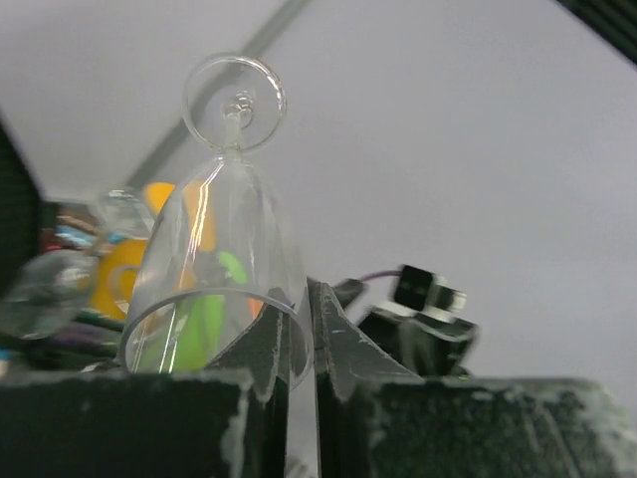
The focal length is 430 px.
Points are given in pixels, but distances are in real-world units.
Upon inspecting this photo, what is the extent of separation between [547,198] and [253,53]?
64.9 centimetres

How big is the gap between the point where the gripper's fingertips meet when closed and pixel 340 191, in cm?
72.4

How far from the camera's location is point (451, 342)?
1.073ft

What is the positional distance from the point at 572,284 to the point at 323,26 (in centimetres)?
67.7

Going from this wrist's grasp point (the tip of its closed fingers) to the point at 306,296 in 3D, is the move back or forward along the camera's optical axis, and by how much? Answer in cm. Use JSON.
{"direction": "back", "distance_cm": 2.0}

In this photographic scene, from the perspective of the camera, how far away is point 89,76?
726 millimetres

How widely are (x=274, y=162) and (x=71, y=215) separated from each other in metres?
0.401

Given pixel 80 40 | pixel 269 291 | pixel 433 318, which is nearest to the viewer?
pixel 269 291

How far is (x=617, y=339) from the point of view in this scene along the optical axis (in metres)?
0.697

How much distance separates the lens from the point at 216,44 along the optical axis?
859 mm

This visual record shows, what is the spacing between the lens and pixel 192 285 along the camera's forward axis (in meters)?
0.118

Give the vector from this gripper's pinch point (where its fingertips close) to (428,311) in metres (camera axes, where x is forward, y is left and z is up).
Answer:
(0.263, -0.109, -0.050)

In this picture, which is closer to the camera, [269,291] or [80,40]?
[269,291]

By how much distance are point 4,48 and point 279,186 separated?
0.503 meters

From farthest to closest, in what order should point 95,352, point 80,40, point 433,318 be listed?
point 80,40
point 95,352
point 433,318

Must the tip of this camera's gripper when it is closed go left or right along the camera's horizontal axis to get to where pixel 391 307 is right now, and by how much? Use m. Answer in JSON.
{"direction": "right", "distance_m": 0.075}

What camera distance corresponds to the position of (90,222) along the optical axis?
796mm

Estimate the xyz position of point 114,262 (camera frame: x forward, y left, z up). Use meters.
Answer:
(0.503, 0.240, -0.028)

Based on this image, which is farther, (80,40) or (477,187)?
(477,187)

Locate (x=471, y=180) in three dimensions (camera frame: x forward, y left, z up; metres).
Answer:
(0.777, -0.275, 0.105)

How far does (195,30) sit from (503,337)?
0.791 m

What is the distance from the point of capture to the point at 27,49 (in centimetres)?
62.4

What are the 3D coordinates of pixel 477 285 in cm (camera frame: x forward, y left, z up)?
(77.2, -28.4, -8.3)

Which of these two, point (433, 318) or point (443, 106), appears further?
point (443, 106)

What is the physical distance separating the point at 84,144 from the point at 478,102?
2.472 feet

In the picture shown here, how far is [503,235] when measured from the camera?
75.7 cm

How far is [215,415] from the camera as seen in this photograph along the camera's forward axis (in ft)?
0.105
